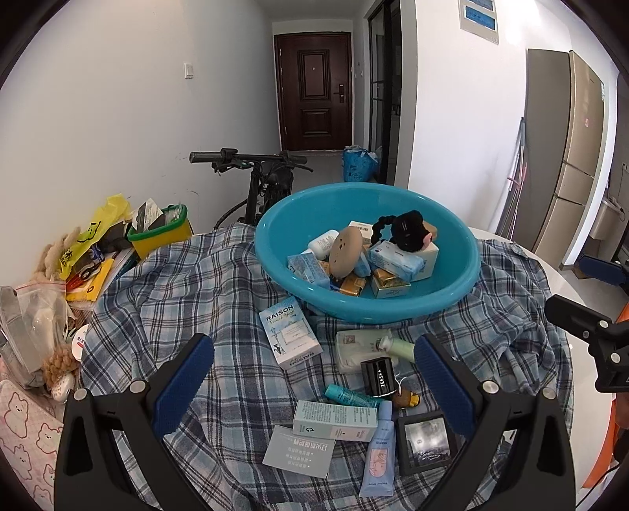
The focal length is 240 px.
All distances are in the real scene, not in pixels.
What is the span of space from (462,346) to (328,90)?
4.112 meters

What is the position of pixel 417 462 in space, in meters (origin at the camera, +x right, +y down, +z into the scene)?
(0.110, 0.211, 0.177)

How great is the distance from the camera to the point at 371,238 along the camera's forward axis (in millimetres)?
383

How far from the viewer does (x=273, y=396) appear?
23.7 centimetres

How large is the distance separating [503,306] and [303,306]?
35.1 cm

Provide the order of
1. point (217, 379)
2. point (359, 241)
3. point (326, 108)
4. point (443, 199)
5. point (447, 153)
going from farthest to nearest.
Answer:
1. point (326, 108)
2. point (443, 199)
3. point (447, 153)
4. point (359, 241)
5. point (217, 379)

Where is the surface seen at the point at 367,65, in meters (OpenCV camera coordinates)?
(0.670, -2.513, 2.213)

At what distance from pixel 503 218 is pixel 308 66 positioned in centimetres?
349.5

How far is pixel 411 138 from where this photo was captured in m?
1.336

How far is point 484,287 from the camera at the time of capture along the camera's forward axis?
35.7cm

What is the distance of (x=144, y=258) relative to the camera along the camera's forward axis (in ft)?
1.412

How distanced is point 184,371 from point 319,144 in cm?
429.1

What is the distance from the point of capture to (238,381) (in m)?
0.247

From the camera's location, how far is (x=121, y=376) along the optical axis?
9.63 inches

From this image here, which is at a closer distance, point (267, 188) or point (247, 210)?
point (247, 210)

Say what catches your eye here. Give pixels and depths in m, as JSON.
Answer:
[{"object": "blue basin", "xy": [275, 220], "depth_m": 0.390}, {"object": "pale box", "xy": [334, 421], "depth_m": 0.191}, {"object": "yellow-green bin", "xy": [161, 236], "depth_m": 0.410}, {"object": "black ZEESEA box", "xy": [379, 377], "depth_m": 0.233}, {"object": "plaid cloth", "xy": [197, 291], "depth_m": 0.389}, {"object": "RAISON box", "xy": [291, 338], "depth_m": 0.287}]

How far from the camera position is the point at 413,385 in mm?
251

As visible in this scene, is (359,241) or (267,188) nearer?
(359,241)
